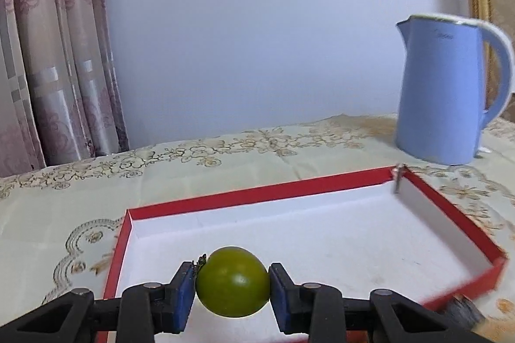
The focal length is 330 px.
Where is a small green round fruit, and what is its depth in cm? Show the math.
Pixel: (233, 284)
Opposite edges: (205, 263), (263, 305)
Size in pixels = √((263 - 205)² + (305 - 263)²) = 72 px
True size ≈ 3.1 cm
Depth = focal length · true size / size in pixels = 330 · 3.1 / 72 = 14.2 cm
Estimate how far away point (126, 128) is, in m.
1.286
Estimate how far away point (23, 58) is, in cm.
67.9
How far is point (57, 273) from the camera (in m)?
0.290
